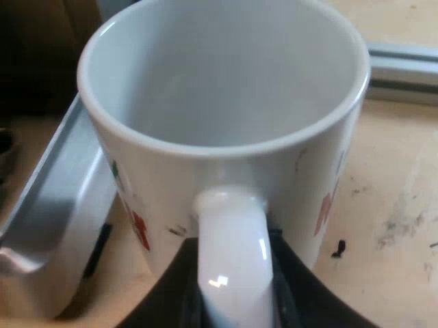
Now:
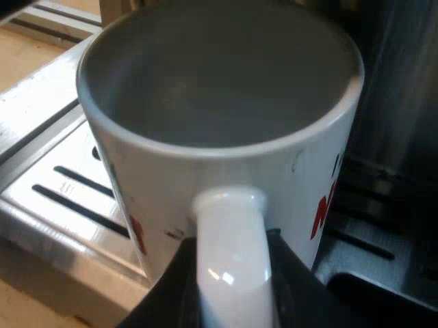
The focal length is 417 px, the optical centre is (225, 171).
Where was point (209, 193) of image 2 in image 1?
moved
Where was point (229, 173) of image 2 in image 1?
moved
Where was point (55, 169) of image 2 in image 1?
out of view
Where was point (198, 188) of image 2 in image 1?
moved
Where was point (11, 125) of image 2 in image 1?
out of view
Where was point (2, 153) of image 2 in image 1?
out of view
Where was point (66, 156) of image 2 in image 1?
out of view
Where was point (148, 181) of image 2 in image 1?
moved
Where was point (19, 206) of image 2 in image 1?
out of view
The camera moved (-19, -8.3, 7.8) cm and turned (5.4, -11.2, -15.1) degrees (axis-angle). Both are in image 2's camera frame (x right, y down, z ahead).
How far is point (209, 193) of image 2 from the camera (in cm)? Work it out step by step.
In image 1: it moved, so can't triangulate
Depth ≈ 10.5 cm
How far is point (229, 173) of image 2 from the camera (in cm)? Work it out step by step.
In image 1: it moved, so can't triangulate
Depth ≈ 10.1 cm
